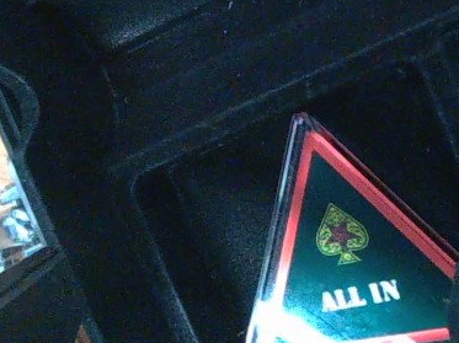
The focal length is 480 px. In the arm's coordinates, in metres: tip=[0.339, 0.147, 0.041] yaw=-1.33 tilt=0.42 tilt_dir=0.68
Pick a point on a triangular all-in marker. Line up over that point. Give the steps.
Triangular all-in marker: at (353, 288)
Spot straight below the gripper: (278, 241)
Gap right in the picture ~ 0.017 m
Gap up in the picture ~ -0.009 m
Picture right, in the arm's axes = (cos(yaw), sin(yaw)) = (cos(-1.33), sin(-1.33)) = (0.238, -0.971)
Picture up, in the arm's axes = (-sin(yaw), cos(yaw)) = (0.971, 0.238)
Move = gap right * picture right + gap up * picture up = 0.017 * (0.238, -0.971) + (-0.009) * (0.971, 0.238) = (-0.005, -0.019) m
New position = tip + move = (0.339, 0.147) + (-0.005, -0.019) = (0.334, 0.128) m
Length of the move = sqrt((-0.005)**2 + (-0.019)**2) = 0.01965 m
Lined up before moving (within 0.02 m)? 0.01965 < 0.02, so yes
